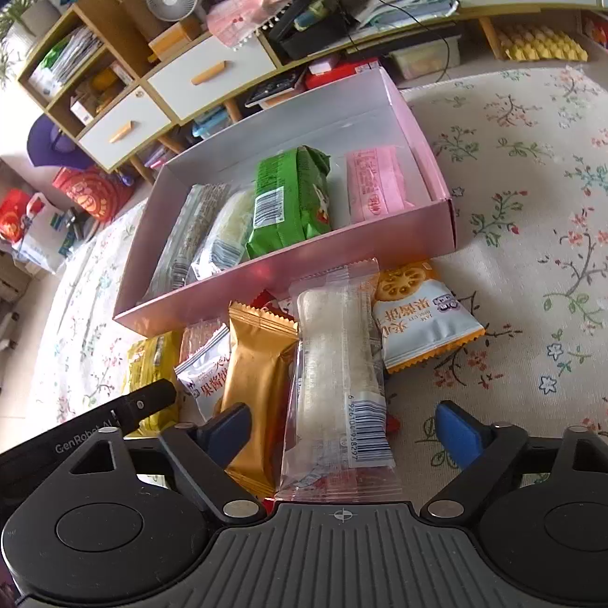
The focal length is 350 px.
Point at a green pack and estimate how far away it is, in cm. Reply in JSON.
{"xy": [293, 199], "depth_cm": 19.8}
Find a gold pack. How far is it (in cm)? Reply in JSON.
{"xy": [260, 384], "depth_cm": 16.2}
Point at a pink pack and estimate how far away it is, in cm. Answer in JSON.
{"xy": [377, 183], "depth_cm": 20.6}
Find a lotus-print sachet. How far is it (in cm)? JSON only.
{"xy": [419, 314], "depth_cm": 16.5}
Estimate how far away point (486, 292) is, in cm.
17.8
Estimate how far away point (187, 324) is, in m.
0.24
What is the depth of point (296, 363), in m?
0.16
